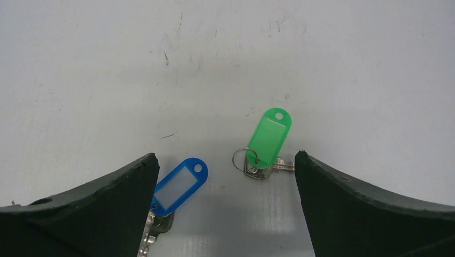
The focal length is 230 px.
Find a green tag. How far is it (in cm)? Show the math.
Location: (272, 129)
Edges: (254, 166), (283, 109)
Apparent size = sqrt((283 - 254)^2 + (166 - 109)^2) = 64 px
Actual size: about 4.8 cm
Depth = focal length * actual size / apparent size = 230 * 4.8 / 64 = 17.2 cm
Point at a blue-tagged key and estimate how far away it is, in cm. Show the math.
Location: (186, 178)
Edges: (152, 209), (203, 162)
Apparent size = sqrt((203 - 152)^2 + (209 - 162)^2) = 69 px
Actual size: about 4.5 cm
Depth = focal length * actual size / apparent size = 230 * 4.5 / 69 = 15.0 cm
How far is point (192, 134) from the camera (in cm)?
17.6
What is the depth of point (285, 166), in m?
0.163
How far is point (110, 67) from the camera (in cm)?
19.9
